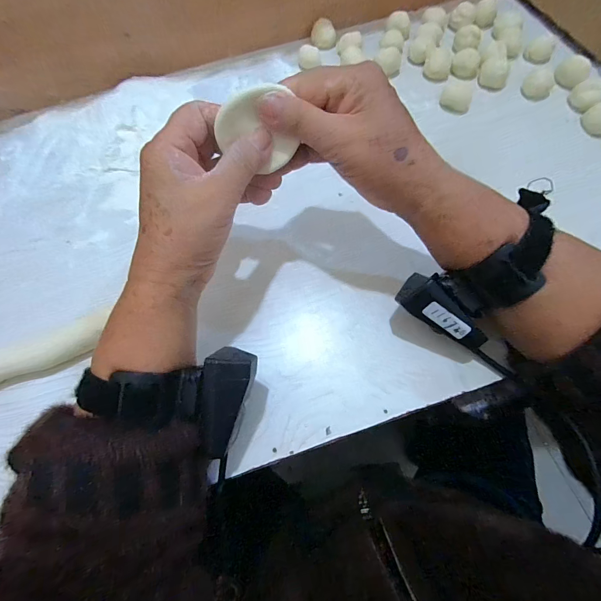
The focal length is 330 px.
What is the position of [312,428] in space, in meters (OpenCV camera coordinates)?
(0.010, 0.104, 0.264)

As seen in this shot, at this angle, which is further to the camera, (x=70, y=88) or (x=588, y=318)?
(x=70, y=88)

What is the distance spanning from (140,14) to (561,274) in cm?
48.2

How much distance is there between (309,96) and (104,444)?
24.0 cm

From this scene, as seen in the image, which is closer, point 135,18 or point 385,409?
point 385,409

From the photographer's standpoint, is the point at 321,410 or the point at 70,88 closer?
the point at 321,410

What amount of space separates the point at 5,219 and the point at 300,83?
348 millimetres

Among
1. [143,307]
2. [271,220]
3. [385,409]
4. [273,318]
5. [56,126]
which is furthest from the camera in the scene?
[56,126]

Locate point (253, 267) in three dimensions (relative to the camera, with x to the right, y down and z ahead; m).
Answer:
(-0.046, -0.032, 0.317)

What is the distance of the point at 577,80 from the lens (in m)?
0.362

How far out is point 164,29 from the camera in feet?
1.236

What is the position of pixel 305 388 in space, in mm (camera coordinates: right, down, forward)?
(4, 74, 275)

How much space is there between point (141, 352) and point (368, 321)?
187 millimetres

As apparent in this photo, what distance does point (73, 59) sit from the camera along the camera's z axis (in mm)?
363

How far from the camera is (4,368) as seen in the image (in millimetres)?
289

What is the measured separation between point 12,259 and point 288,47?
404 mm

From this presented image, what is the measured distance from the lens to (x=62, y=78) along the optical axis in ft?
1.232

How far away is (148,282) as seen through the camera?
0.198 m

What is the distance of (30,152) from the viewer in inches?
14.52

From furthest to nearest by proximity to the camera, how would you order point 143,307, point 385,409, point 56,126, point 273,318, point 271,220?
point 56,126
point 271,220
point 273,318
point 385,409
point 143,307

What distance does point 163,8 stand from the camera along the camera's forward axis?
0.365 meters

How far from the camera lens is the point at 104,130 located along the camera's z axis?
14.48 inches

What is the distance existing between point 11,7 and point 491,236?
0.484m
